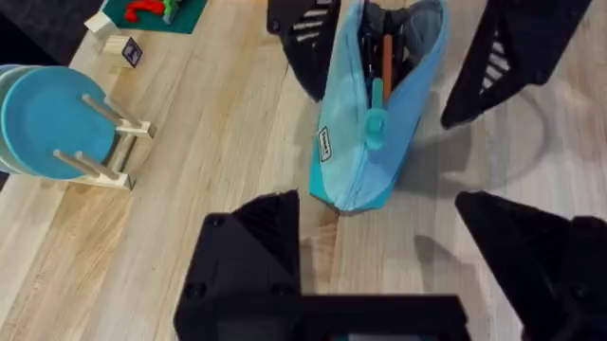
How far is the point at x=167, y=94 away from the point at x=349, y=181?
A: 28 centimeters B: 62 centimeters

A

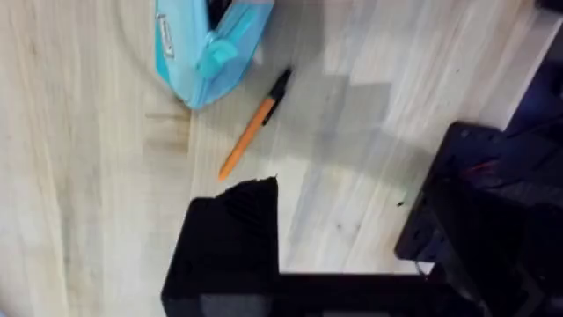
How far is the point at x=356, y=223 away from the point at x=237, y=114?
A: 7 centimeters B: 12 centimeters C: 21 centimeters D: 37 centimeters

C

